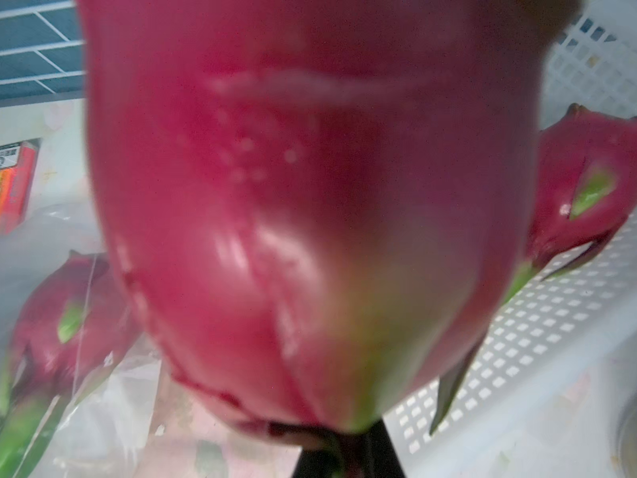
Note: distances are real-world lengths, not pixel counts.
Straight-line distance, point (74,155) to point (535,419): 24.9 inches.
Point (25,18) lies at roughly 14.5 inches from the camera.
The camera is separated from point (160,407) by 11.5 inches.
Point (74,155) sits 16.6 inches from the camera.
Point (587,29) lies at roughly 8.3 inches from the camera.
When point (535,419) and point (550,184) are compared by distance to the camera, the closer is point (550,184).
